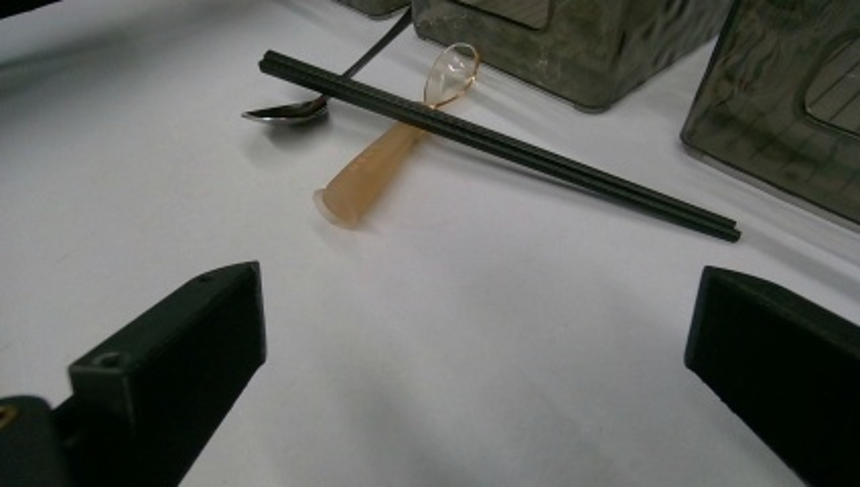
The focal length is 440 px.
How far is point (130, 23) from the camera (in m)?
0.372
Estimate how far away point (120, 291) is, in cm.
17.8
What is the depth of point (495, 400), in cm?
13.2
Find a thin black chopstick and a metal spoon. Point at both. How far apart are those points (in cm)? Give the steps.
Thin black chopstick: at (278, 65), depth ≈ 22.8 cm
Metal spoon: at (295, 114), depth ≈ 23.0 cm
Offset across the image ≈ 2.6 cm
Depth offset = 23.0 − 22.8 = 0.2 cm
Total distance = √(offset across the image² + depth offset²) = √(2.6² + 0.2²) = 2.6 cm
